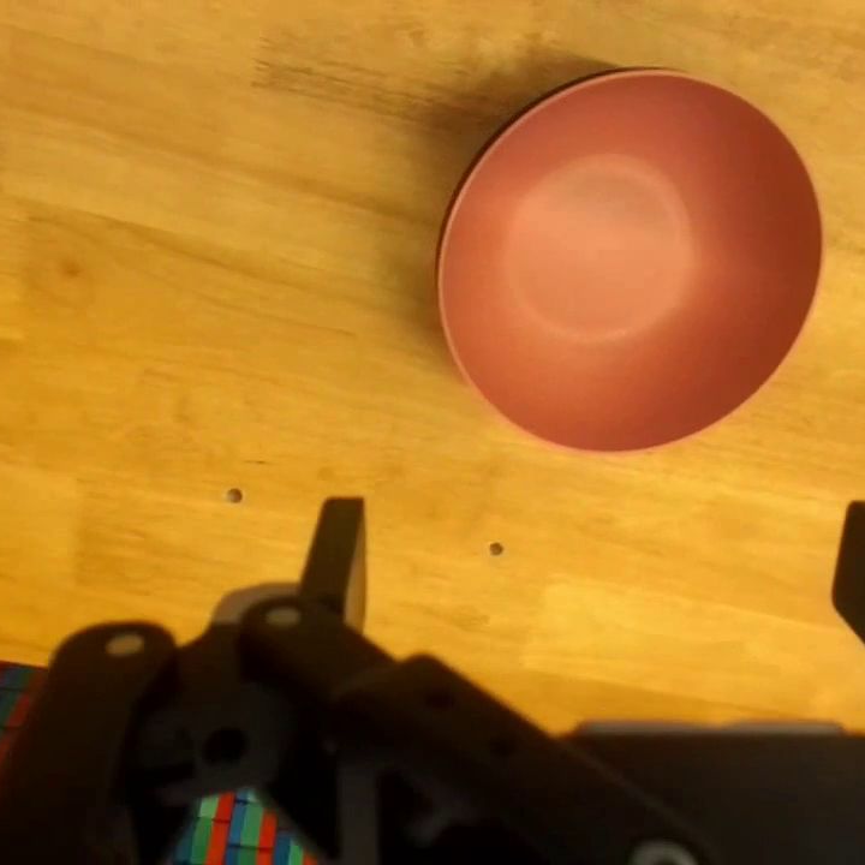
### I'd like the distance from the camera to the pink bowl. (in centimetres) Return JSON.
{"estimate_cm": 45.7}

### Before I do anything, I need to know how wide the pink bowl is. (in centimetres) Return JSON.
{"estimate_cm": 17.5}

